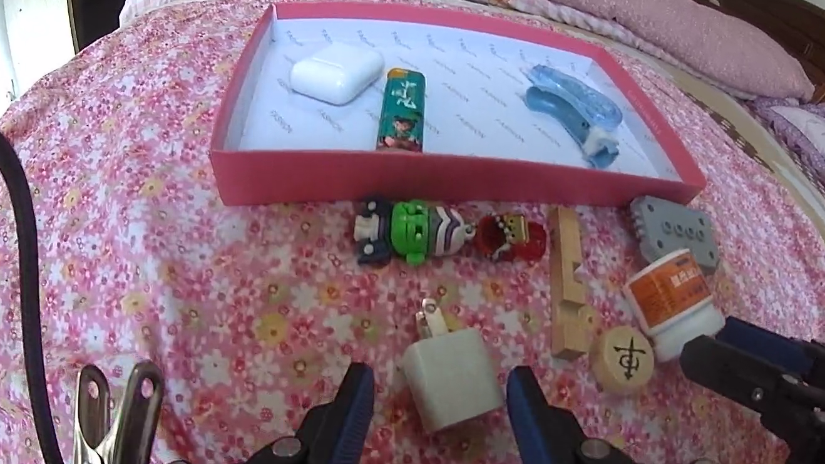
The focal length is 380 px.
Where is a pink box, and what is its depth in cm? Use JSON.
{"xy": [453, 173], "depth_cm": 15.8}
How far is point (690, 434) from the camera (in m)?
0.146
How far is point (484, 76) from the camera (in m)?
0.248
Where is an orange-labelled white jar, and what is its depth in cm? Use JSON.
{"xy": [672, 305], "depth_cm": 14.7}
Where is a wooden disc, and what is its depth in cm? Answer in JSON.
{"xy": [623, 357], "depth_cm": 14.7}
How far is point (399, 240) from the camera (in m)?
0.149
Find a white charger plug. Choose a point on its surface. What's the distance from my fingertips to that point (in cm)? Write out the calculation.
Where the fingertips would meet: pixel (436, 375), depth ≈ 13.1 cm
White charger plug: pixel (449, 376), depth ≈ 11.6 cm
Forward = object depth − fingertip depth = 11.6 − 13.1 = -1.5 cm
Right of the fingertips ≈ 0.4 cm
Down from the fingertips ≈ -0.4 cm
Total distance = √(forward² + right² + down²) = √((-1.5)² + 0.4² + (-0.4)²) = 1.6 cm
